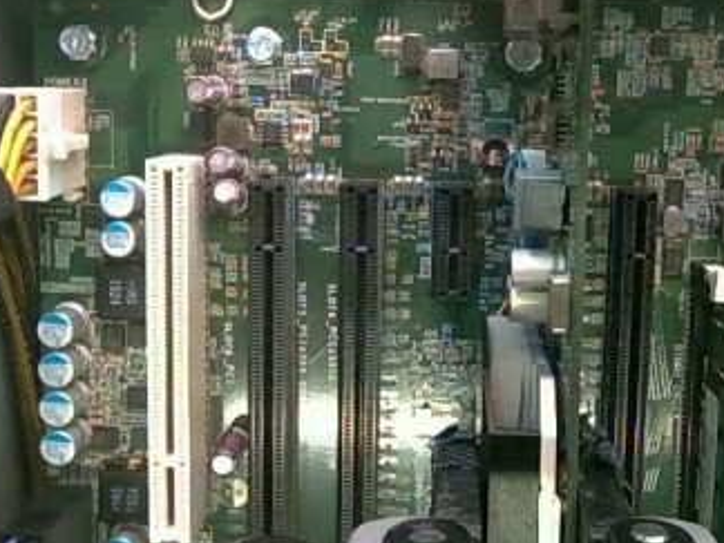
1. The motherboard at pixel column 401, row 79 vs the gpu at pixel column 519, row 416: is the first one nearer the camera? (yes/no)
No.
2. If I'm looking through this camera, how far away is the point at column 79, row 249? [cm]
21.0 cm.
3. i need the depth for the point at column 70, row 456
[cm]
21.4 cm.
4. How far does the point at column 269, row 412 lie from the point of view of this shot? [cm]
21.3 cm.
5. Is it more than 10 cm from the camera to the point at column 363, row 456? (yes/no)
Yes.
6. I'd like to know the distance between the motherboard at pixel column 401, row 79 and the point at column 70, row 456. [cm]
11.4 cm.
